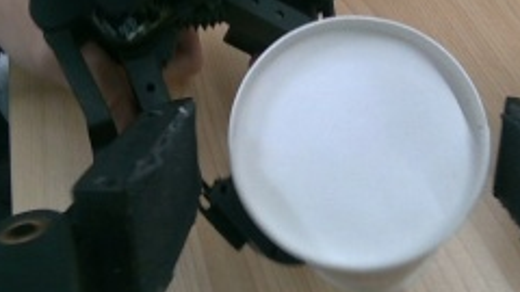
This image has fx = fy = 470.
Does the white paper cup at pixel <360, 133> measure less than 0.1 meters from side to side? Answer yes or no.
Yes.

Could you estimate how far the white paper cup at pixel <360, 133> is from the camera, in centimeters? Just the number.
12.7

